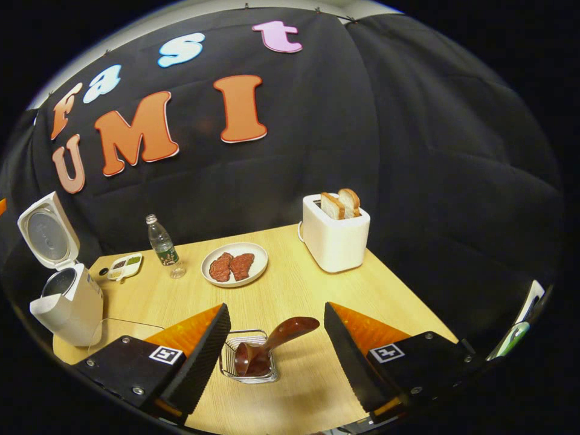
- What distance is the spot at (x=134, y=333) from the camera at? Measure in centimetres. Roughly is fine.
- around 27cm
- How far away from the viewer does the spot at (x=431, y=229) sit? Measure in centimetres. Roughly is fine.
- around 59cm
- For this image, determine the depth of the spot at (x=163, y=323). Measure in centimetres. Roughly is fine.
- around 32cm
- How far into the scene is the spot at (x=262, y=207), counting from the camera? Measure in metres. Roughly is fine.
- around 0.74m
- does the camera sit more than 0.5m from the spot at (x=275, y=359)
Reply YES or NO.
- NO
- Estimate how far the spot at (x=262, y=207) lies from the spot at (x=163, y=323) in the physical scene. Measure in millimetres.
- around 570mm
